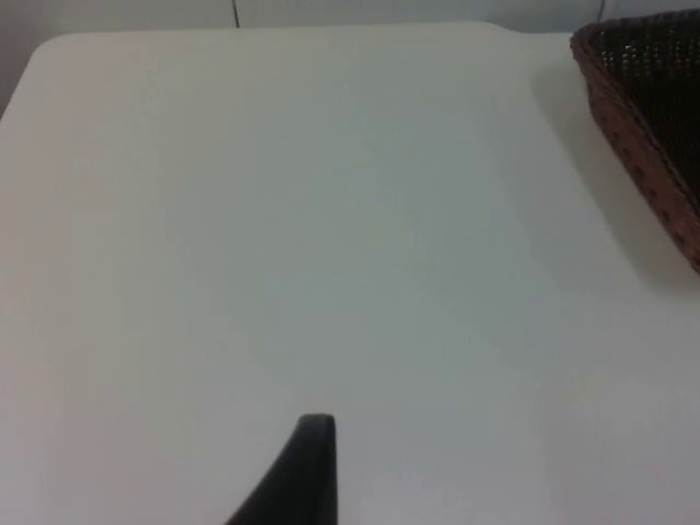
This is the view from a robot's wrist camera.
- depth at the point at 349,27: 0.733 m
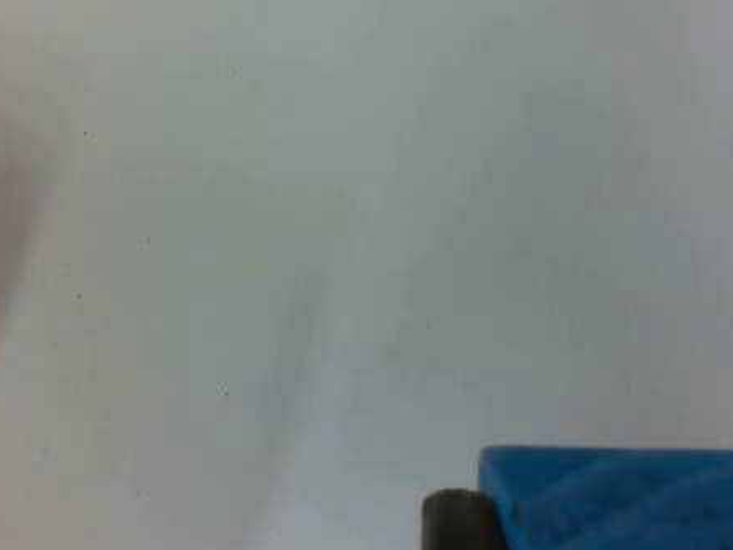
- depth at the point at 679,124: 0.417 m
